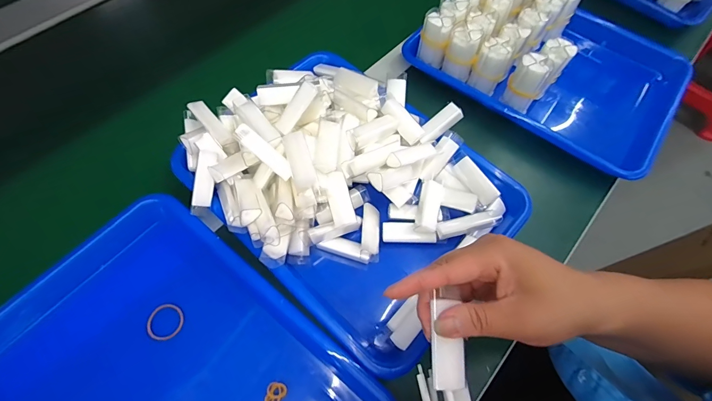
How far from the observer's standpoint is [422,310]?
239 millimetres

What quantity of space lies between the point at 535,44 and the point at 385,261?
14.03 inches

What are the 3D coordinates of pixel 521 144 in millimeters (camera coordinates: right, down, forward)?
(212, -71, 451)

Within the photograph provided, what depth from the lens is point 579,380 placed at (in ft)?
0.986

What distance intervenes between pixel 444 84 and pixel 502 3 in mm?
122

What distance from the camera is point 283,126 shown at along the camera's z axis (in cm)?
35.2

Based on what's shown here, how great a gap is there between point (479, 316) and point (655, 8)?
23.91 inches

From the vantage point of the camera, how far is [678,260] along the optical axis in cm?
76.1

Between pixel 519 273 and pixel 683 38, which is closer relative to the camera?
pixel 519 273

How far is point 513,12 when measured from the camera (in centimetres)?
46.7

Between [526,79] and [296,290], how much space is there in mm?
343

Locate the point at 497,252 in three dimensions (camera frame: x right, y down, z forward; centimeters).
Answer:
(9.0, 3.3, 22.5)

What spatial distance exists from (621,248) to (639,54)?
1.457 metres

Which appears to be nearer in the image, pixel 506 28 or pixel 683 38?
pixel 506 28

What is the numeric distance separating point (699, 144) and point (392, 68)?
1530mm

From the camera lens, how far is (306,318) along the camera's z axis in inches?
12.52

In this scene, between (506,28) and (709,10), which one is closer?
(506,28)

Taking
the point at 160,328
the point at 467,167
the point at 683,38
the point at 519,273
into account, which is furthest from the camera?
the point at 683,38

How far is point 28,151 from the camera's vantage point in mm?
1339

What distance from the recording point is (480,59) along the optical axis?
16.74 inches

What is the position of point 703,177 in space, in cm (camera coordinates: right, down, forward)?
(130.1, -8.4, 131.8)

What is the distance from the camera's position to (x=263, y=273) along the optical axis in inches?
13.03

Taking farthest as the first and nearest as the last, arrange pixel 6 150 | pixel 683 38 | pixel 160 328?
pixel 6 150, pixel 683 38, pixel 160 328
